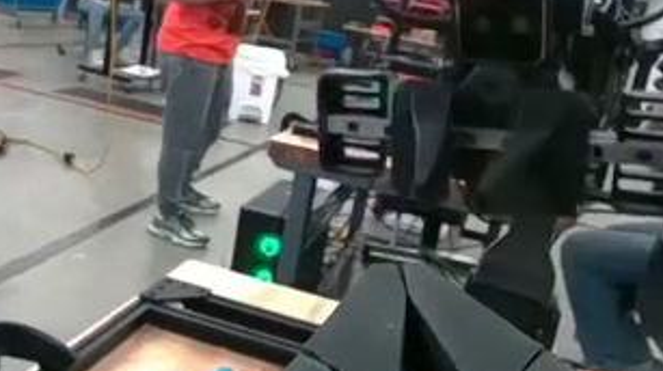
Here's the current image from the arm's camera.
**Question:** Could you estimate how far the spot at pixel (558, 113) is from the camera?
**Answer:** 30.7 cm

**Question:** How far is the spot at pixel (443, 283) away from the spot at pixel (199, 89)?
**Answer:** 309.8 cm

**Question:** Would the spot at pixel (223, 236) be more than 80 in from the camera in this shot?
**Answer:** Yes

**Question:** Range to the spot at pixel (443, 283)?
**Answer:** 9.8 cm

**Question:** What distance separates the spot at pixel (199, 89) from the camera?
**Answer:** 310.5 cm

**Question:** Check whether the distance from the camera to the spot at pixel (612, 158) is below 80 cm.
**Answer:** Yes

